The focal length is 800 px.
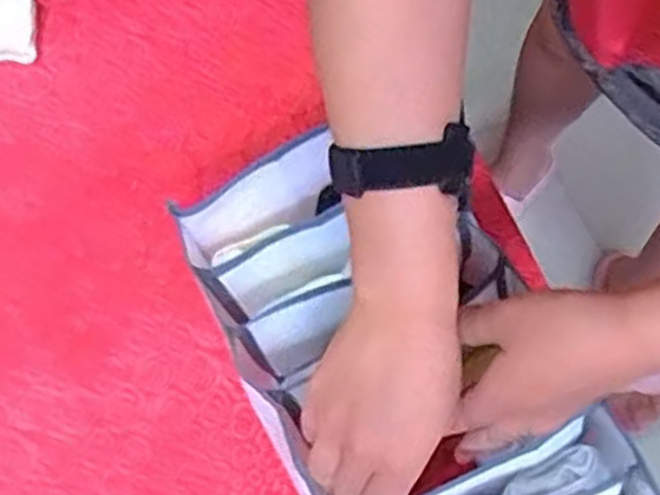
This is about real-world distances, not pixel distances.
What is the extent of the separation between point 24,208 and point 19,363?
5.50 inches

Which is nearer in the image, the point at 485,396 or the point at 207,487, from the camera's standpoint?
the point at 485,396

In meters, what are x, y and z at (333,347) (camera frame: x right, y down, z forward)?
(0.003, 0.054, 0.430)

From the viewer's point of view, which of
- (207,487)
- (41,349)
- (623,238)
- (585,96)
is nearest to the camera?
(207,487)

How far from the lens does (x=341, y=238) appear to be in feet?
1.853

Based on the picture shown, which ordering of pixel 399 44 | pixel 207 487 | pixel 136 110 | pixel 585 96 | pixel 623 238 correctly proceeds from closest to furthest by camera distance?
pixel 399 44 < pixel 207 487 < pixel 136 110 < pixel 585 96 < pixel 623 238

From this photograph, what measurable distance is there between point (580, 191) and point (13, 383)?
0.788m

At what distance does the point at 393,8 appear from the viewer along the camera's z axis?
0.357 metres

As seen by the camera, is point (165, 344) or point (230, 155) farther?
point (230, 155)

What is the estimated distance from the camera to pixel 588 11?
51.9cm

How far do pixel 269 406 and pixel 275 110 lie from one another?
31.1cm

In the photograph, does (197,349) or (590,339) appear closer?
(590,339)

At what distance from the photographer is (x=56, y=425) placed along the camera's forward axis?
0.623 metres

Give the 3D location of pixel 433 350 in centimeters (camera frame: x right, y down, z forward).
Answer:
(5.4, 5.3, 40.9)

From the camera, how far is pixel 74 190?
72.1cm

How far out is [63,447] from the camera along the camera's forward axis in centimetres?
61.5

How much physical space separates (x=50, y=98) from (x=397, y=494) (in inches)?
20.46

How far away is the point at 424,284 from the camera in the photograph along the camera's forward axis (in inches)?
15.82

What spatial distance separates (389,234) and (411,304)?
0.038 m

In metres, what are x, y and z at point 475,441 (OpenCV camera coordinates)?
(0.087, 0.116, 0.466)

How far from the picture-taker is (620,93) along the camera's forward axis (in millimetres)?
711

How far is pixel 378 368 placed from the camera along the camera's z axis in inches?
16.24

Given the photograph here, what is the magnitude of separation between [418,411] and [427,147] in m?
0.137
